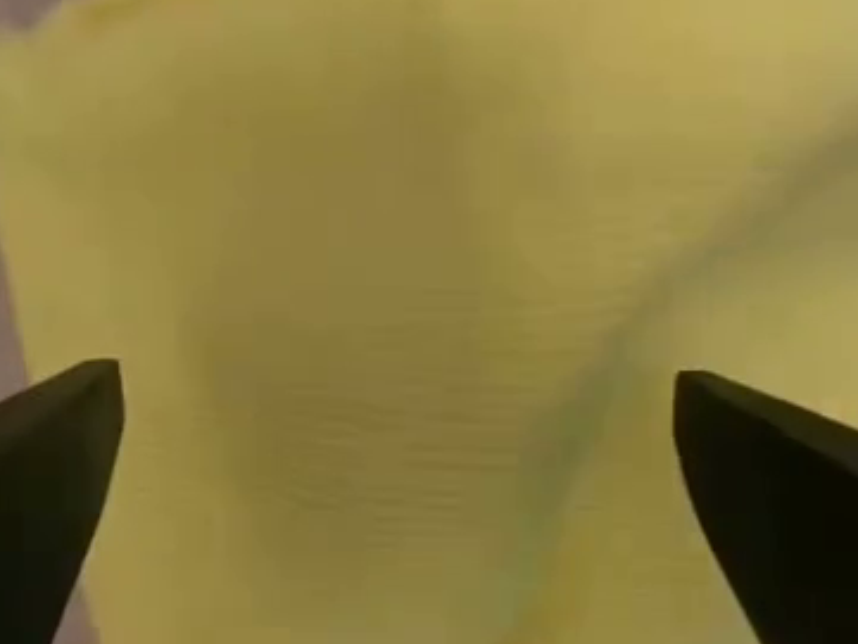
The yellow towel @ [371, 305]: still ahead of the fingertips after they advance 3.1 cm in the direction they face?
Yes.

